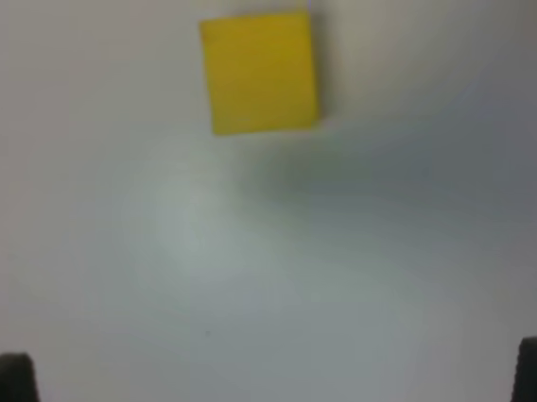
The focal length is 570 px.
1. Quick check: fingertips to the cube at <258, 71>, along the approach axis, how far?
12.5 cm
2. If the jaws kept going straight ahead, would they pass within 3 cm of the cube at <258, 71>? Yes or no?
no
